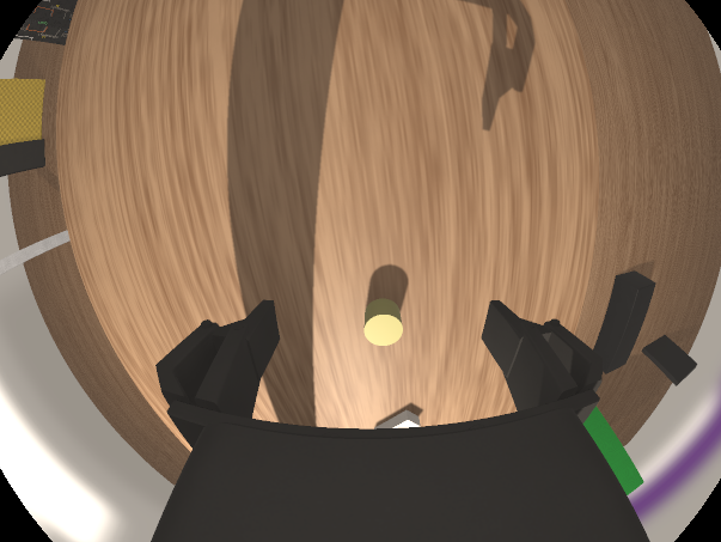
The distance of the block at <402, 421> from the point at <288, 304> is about 18 centimetres.
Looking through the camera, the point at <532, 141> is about 16 centimetres away.
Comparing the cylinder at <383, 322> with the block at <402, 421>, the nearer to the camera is the cylinder.
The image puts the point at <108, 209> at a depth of 19 centimetres.
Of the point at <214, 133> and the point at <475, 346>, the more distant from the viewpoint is the point at <475, 346>.
